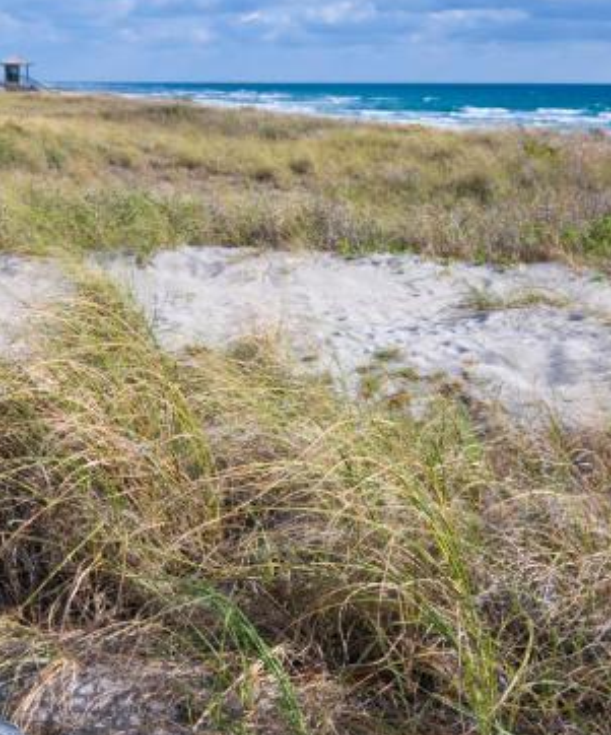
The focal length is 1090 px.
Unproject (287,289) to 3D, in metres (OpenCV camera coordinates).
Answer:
(-0.13, -0.54, 7.62)

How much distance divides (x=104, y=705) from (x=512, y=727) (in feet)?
3.21

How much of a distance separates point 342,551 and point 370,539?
9 cm

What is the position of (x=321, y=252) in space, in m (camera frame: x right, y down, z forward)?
(0.13, -0.91, 8.65)

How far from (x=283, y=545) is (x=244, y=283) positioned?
4.79m

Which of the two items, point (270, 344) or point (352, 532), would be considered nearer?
point (352, 532)

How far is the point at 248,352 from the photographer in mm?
5524

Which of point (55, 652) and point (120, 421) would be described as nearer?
point (55, 652)

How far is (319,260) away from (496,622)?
5742 millimetres

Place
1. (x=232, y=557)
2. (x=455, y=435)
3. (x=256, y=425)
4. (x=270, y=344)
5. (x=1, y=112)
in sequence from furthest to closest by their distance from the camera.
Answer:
(x=1, y=112) → (x=270, y=344) → (x=455, y=435) → (x=256, y=425) → (x=232, y=557)

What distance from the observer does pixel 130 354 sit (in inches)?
164

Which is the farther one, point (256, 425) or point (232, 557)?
point (256, 425)

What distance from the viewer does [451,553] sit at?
8.90ft

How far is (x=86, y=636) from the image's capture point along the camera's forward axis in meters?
2.90

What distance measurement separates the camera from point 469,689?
250cm

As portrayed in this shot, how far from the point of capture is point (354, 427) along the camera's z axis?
12.3ft

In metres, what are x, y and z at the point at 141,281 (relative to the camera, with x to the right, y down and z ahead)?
(-1.16, -0.61, 7.73)

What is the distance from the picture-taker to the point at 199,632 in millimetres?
2754

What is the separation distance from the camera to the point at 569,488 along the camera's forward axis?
394 centimetres

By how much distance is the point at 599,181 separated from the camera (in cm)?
1139

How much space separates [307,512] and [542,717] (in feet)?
3.04

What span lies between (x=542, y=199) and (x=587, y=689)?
27.4 ft

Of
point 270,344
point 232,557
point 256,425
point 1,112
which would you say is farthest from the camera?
point 1,112
